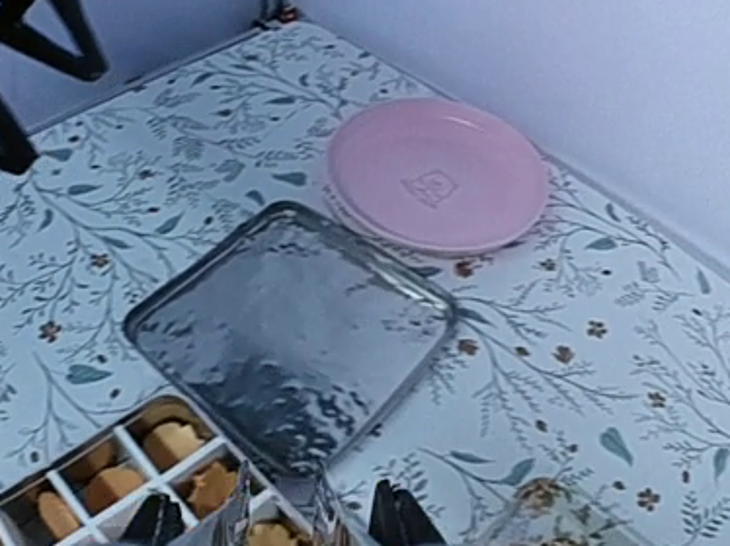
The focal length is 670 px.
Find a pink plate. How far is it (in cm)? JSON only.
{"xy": [434, 174], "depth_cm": 58.4}
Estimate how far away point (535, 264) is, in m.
0.511
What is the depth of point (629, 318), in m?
0.464
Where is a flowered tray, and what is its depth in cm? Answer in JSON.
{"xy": [551, 513], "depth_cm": 35.2}
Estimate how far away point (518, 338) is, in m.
0.457
